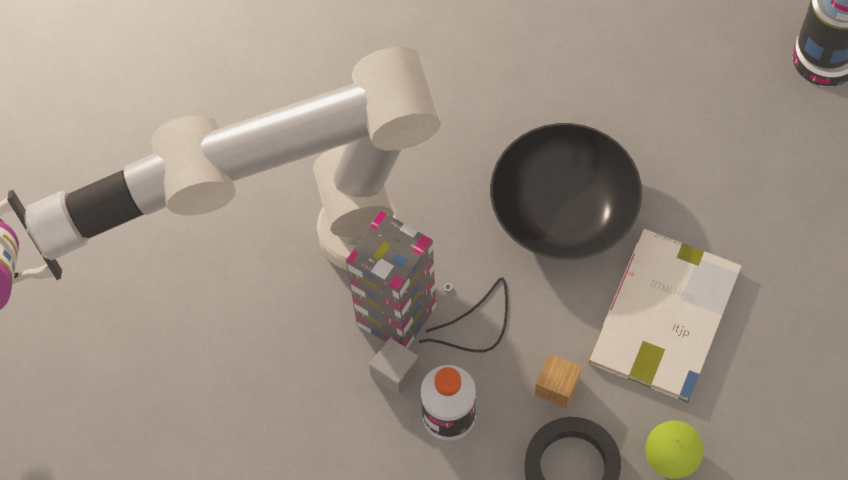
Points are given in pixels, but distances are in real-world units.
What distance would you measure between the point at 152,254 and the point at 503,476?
516mm

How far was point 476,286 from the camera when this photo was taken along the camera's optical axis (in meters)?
2.12

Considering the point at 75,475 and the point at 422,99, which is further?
the point at 75,475

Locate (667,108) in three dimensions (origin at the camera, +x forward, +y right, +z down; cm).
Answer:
(220.9, 31.1, -16.8)

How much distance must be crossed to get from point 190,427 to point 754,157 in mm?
776

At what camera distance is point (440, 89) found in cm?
222.8

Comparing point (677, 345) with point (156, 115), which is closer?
point (677, 345)

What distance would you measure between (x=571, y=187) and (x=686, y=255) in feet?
0.55

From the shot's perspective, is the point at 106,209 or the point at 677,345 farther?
the point at 677,345

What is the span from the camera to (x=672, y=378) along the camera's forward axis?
204.7 centimetres

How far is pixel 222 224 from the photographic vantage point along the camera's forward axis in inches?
85.00

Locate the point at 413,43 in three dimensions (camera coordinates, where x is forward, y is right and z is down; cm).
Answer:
(225.7, -1.4, -25.6)

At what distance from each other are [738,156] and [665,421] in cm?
36.5

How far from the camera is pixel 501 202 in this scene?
2124 millimetres

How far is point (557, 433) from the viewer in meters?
2.01

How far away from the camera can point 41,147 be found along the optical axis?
220.9 cm

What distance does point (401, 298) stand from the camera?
6.338 ft
